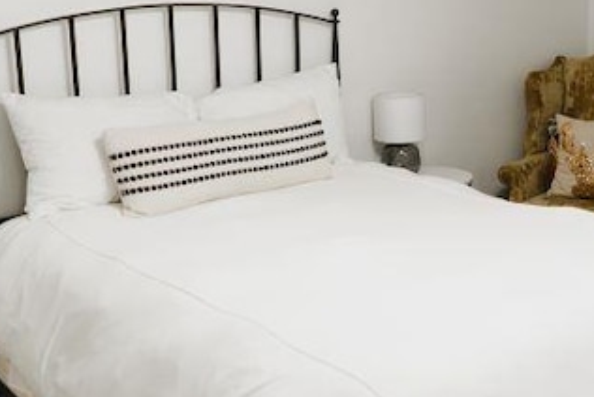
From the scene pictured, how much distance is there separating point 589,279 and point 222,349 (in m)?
0.83

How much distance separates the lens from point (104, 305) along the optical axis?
2.25 m

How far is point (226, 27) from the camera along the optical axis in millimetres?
3440

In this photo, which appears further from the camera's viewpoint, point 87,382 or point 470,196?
point 470,196

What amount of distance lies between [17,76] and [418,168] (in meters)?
1.62

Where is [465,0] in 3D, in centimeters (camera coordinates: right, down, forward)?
(73, -86, 410)

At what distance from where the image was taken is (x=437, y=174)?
3935 mm

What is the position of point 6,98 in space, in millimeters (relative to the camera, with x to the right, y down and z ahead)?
(-858, -297, 2914)

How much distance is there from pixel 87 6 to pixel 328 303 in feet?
5.16

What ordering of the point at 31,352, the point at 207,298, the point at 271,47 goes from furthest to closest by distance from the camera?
the point at 271,47 > the point at 31,352 > the point at 207,298

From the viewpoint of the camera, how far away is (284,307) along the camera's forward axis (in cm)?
202

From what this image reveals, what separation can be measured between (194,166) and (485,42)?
1.85 metres

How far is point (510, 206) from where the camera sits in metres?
2.83

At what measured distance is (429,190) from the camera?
3059 mm

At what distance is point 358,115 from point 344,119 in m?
0.07

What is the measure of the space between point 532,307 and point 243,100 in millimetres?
1558

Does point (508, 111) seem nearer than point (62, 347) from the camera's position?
No

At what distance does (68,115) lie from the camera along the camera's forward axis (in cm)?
292

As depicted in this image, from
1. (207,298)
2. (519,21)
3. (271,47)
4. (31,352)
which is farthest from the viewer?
(519,21)

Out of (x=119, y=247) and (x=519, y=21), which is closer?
(x=119, y=247)

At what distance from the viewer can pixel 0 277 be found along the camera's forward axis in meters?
2.73

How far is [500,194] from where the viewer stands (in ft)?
14.9

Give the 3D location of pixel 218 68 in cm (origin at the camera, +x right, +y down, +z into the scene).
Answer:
(-28, -47, 344)
